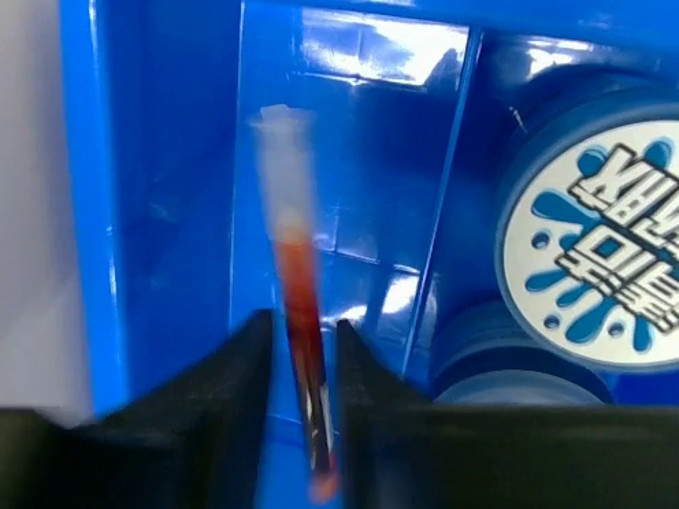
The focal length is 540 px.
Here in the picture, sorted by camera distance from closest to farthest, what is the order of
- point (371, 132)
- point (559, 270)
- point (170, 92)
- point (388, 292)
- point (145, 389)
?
point (559, 270) → point (170, 92) → point (145, 389) → point (371, 132) → point (388, 292)

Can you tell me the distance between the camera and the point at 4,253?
174 millimetres

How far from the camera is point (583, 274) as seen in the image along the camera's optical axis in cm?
12.5

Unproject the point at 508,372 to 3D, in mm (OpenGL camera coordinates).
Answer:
(50, -35, -159)

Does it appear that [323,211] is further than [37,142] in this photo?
Yes

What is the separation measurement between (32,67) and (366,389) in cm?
14.0

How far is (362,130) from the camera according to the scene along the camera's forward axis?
195mm

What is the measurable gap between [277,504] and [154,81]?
6.31 inches

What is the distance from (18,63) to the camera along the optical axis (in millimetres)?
155

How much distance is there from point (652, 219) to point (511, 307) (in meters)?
0.036

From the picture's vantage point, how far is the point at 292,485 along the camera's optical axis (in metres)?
0.218

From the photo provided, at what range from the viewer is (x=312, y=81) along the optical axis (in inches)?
7.54

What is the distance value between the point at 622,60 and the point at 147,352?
0.571 feet

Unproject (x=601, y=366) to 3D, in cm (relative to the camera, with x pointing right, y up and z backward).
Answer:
(6.4, -2.7, -13.3)

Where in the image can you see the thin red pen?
[295, 253]

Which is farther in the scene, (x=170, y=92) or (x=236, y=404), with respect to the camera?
(x=170, y=92)

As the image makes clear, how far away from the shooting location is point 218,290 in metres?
0.222

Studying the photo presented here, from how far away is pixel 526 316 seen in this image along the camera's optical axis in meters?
0.132
